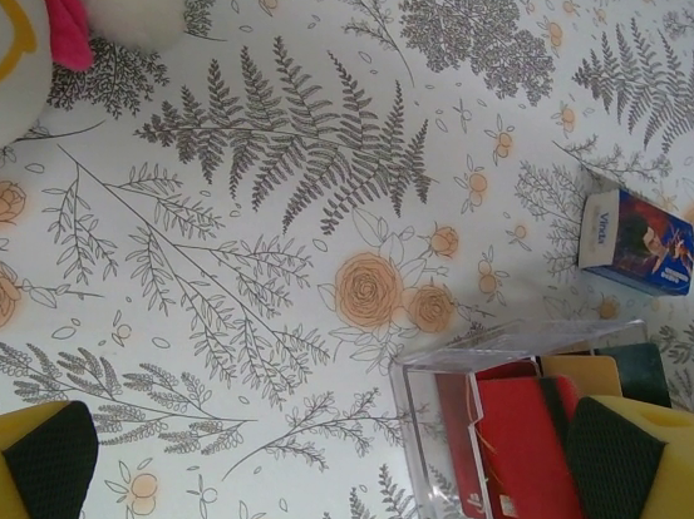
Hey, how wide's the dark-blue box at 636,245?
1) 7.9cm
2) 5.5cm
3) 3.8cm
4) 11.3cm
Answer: 2) 5.5cm
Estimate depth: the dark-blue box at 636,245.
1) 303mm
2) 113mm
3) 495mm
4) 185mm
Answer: 1) 303mm
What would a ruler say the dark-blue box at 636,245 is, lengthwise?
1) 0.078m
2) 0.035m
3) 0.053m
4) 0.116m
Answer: 1) 0.078m
